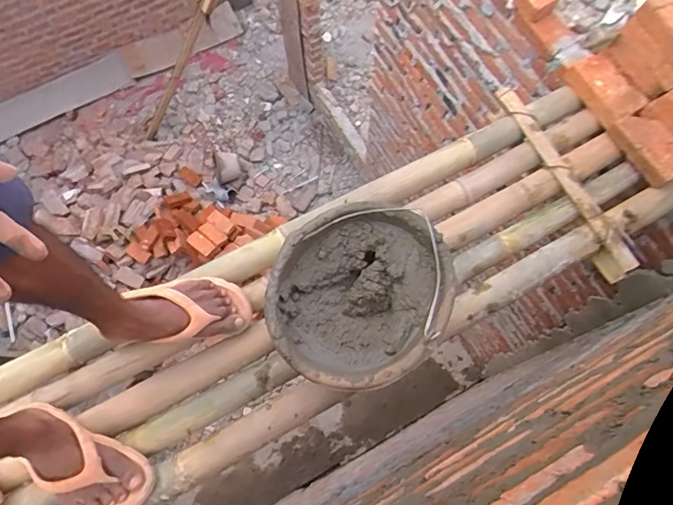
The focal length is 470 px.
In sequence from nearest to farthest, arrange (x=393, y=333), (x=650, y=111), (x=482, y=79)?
(x=393, y=333) < (x=650, y=111) < (x=482, y=79)

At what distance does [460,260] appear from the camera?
926mm

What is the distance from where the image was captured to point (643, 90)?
98.8 cm

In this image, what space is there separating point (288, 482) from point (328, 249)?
214.0 cm

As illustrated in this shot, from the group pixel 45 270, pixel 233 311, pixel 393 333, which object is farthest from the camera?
pixel 233 311

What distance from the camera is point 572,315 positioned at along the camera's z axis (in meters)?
1.630

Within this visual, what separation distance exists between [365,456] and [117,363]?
6.435 ft

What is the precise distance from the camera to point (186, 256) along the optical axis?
282.9cm

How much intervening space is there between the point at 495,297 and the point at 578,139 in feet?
1.416

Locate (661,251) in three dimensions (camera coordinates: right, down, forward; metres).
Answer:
(0.782, -0.003, 1.142)

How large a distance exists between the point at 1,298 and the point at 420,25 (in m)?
1.647

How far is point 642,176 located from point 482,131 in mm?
333

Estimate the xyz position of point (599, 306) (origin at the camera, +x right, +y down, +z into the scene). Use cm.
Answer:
(82.2, 16.7, 147.9)

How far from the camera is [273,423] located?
2.653 ft

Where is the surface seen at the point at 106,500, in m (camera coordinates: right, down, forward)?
(-0.359, 0.388, 0.742)

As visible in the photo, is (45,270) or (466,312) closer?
(45,270)

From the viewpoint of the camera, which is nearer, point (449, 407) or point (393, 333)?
point (393, 333)

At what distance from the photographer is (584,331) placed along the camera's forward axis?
1.614 m

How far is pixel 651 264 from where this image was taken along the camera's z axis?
119.3 centimetres

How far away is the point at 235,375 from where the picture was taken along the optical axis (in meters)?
0.858

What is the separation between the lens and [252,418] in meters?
0.812

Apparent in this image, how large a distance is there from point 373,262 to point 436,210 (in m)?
0.308

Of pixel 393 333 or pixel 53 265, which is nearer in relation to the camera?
pixel 53 265
